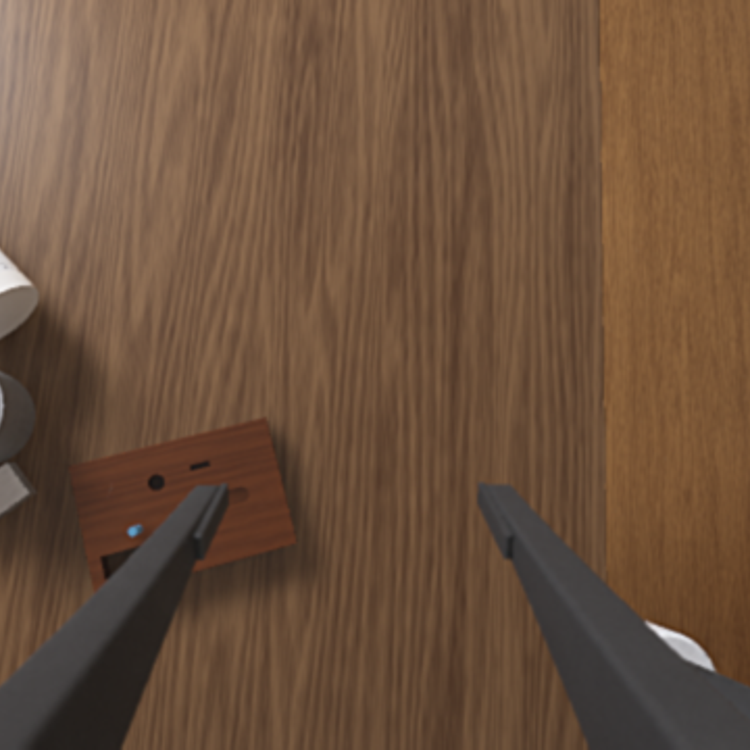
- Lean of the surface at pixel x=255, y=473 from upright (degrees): 90°
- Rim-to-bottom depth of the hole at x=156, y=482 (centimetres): 1.3 centimeters
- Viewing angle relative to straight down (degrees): 14°
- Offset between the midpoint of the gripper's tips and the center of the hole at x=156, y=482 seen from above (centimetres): 10.2 centimeters
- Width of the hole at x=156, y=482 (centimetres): 1.2 centimeters
